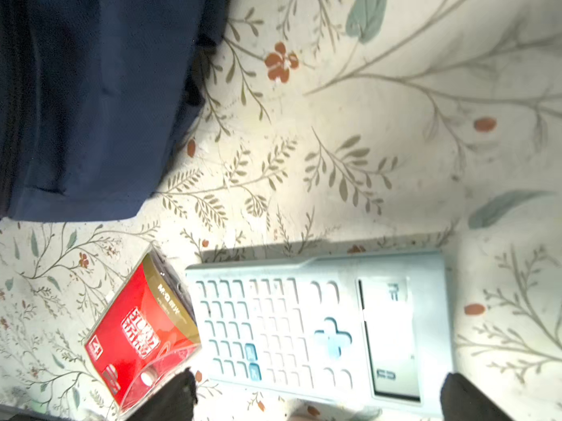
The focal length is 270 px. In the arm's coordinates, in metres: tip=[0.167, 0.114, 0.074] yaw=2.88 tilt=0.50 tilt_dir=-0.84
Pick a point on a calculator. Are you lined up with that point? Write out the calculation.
Calculator: at (330, 329)
Going straight down, the gripper lands at: (357, 321)
Gap right in the picture: about -0.014 m
Gap up in the picture: about -0.008 m
Picture right, in the arm's axes = (cos(yaw), sin(yaw)) = (cos(2.88), sin(2.88)) = (-0.966, 0.259)
Picture up, in the arm's axes = (-sin(yaw), cos(yaw)) = (-0.259, -0.966)
Move = gap right * picture right + gap up * picture up = -0.014 * (-0.966, 0.259) + (-0.008) * (-0.259, -0.966) = (0.016, 0.004) m
Goal = tip + move = (0.167, 0.114) + (0.016, 0.004) = (0.183, 0.118) m
Length of the move = sqrt(0.016^2 + 0.004^2) = 0.016 m
Lined up (within 0.02 m)? 0.016 < 0.02, so yes
